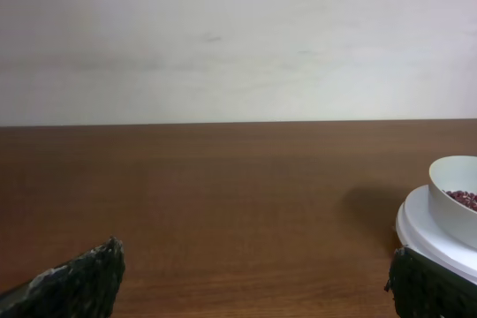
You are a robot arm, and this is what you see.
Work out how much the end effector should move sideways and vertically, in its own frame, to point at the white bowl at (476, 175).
24.6 cm to the right / 8.7 cm down
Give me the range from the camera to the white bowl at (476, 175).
~32.5 cm
